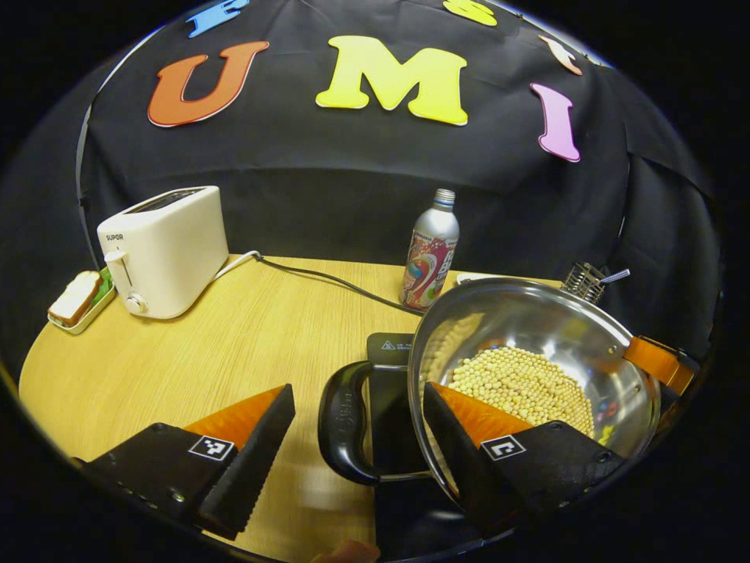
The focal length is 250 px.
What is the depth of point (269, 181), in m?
0.485
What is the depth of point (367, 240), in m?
0.582
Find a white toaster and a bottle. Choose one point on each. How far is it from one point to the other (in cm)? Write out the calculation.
White toaster: pixel (162, 239), depth ~ 22.5 cm
Bottle: pixel (437, 227), depth ~ 28.8 cm
Offset in the image plane ~ 33.3 cm
Depth offset = 28.8 - 22.5 = 6.3 cm
Distance = sqrt(offset in the image plane**2 + depth offset**2) = sqrt(33.3**2 + 6.3**2) = 33.9 cm
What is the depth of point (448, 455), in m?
0.086
